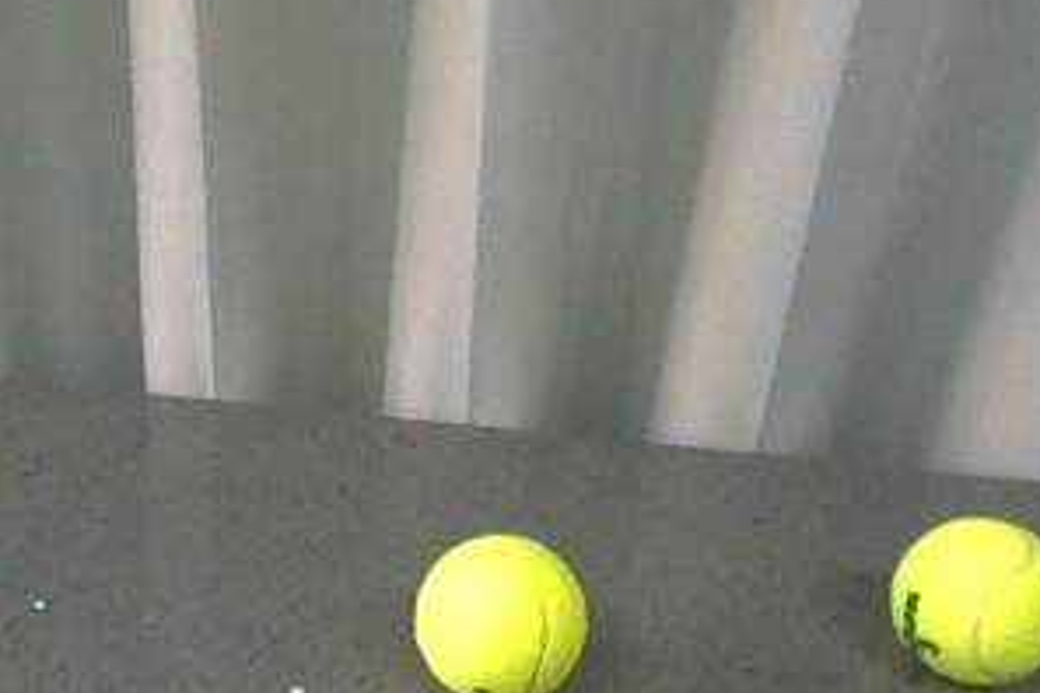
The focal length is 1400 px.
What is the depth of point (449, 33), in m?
0.650
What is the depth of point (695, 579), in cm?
64.8
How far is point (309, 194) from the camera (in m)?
0.709
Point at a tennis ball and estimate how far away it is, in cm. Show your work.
Pixel: (982, 600)
Opposite edges: (980, 519), (980, 684)
Span in pixels = 684 - 519 = 165 px
Actual span ≈ 6.7 cm
Depth = focal length * actual span / span in pixels = 1400 * 6.7 / 165 = 56.8 cm
